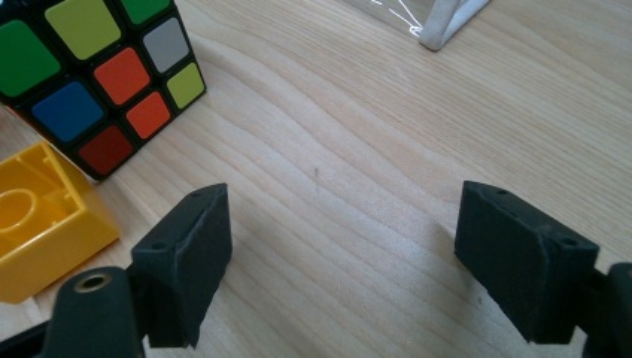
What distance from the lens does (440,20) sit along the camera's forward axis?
0.141 meters

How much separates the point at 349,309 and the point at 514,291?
4.5 centimetres

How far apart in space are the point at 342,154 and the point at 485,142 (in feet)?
0.184

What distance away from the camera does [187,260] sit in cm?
6.2

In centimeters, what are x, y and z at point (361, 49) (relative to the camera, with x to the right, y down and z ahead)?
(2.2, -6.1, 15.2)

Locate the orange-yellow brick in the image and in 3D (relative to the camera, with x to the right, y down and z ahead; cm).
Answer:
(40, 224), at (-7.8, 1.3, 9.1)

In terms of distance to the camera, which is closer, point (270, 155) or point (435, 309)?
point (435, 309)

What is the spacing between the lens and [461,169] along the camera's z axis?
0.120 meters

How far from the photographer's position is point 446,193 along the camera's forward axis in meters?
0.115

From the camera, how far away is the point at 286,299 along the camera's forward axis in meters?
0.097

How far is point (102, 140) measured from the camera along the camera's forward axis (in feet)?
0.354

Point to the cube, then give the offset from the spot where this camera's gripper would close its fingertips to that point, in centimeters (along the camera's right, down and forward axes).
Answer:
(90,73), offset (-7.5, -3.8, -1.7)

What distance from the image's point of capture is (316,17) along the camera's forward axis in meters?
0.165

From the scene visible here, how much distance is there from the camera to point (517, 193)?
115 mm

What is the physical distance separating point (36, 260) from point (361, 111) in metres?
0.116

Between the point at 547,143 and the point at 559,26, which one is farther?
the point at 559,26

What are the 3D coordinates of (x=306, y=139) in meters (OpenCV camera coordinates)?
(-0.004, -0.015, 0.126)

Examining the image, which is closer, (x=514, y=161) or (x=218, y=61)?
(x=514, y=161)

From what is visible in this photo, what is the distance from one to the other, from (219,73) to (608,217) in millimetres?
158
